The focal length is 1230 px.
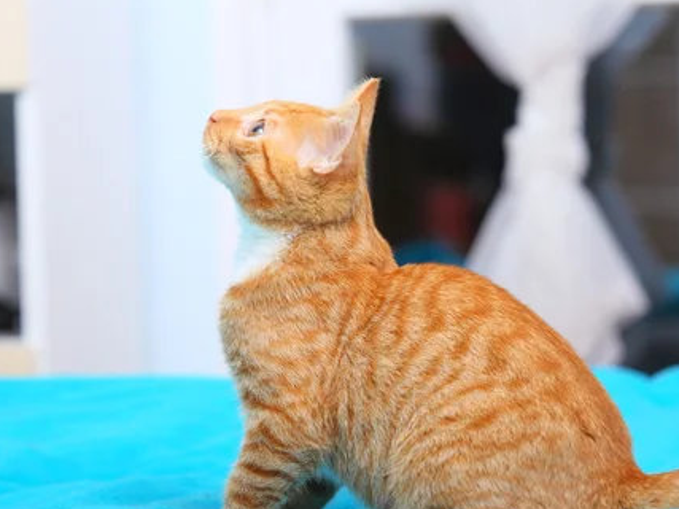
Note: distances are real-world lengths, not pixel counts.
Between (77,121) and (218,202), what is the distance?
45 centimetres

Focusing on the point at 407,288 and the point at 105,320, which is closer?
the point at 407,288

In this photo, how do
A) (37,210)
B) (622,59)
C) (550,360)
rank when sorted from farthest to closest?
(622,59) > (37,210) > (550,360)

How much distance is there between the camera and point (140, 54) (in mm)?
3401

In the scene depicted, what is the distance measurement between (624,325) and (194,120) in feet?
4.51

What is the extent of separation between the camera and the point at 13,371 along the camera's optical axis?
2.96m

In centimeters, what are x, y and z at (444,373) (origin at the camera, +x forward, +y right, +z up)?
(117, 10, -11)

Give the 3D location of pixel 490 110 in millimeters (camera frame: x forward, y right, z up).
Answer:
(3558, 436, 415)

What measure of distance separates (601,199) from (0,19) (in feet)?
5.73

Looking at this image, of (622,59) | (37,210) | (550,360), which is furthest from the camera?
(622,59)

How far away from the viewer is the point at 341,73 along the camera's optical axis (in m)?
3.39

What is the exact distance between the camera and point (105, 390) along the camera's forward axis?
1976 mm

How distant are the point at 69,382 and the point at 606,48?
2.07 meters

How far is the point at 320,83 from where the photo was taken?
3388 millimetres

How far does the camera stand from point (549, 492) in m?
1.09

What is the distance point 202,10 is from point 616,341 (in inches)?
57.0

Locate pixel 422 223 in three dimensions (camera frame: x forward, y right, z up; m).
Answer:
(3.67, 0.25, 0.09)

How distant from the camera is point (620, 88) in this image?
12.0 ft

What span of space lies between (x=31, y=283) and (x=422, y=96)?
1.30m

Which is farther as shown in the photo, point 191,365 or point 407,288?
point 191,365

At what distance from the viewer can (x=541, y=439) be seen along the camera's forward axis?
1097 millimetres

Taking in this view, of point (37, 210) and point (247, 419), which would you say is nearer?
point (247, 419)

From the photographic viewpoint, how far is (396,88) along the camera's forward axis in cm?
363
